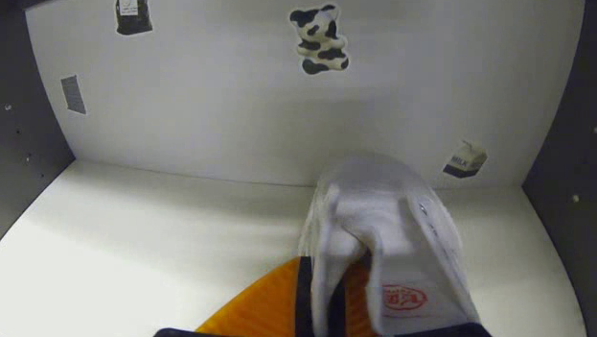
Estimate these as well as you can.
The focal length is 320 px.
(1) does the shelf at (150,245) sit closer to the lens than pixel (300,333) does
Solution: no
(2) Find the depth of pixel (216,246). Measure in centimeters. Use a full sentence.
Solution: From the viewpoint of this photo, pixel (216,246) is 22.1cm away.
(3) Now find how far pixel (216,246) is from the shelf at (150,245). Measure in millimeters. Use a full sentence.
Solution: A straight line from the shelf at (150,245) to pixel (216,246) would be 54mm long.
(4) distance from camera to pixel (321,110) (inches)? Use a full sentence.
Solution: From where the picture was taken, pixel (321,110) is about 8.5in away.
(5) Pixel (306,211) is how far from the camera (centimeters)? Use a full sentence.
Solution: Pixel (306,211) is at a depth of 25.1cm.
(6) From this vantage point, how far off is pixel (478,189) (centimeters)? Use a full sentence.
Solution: The camera is separated from pixel (478,189) by 25.4cm.
